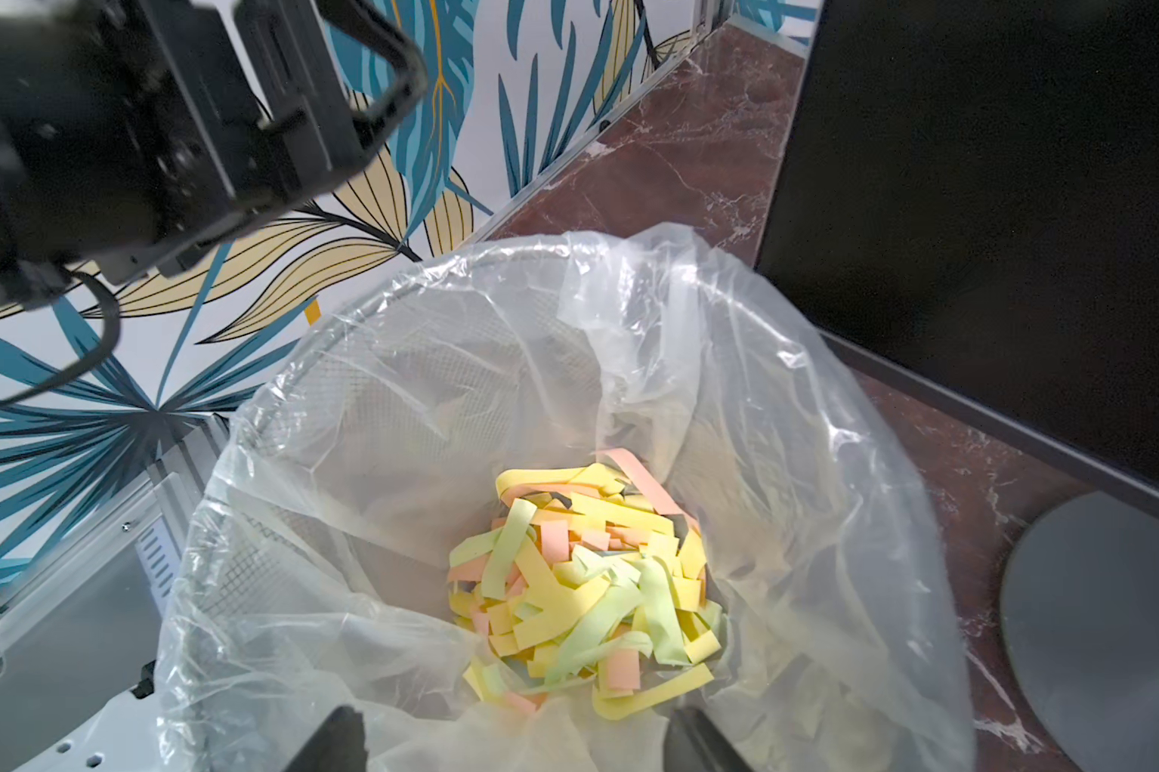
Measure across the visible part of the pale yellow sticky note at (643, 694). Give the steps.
Actual size ≈ 6.7 cm
Edges: (594, 706), (712, 679)
Size in pixels = √((712 − 594)² + (706 − 679)²) = 121 px
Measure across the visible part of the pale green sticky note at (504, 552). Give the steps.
Actual size ≈ 7.2 cm
Edges: (488, 598), (524, 499)
Size in pixels = √((524 − 488)² + (598 − 499)²) = 105 px
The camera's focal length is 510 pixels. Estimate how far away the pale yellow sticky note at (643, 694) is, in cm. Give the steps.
Depth = focal length × actual size / size in pixels = 510 × 6.7 / 121 = 28.2 cm
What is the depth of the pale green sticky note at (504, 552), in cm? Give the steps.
Depth = focal length × actual size / size in pixels = 510 × 7.2 / 105 = 35.0 cm
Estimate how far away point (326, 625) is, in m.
0.216
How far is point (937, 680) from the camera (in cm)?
12.0
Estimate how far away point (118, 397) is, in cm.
47.5
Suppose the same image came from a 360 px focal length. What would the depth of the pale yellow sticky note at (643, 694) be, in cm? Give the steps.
Depth = focal length × actual size / size in pixels = 360 × 6.7 / 121 = 19.9 cm
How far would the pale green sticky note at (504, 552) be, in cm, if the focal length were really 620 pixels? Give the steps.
Depth = focal length × actual size / size in pixels = 620 × 7.2 / 105 = 42.5 cm
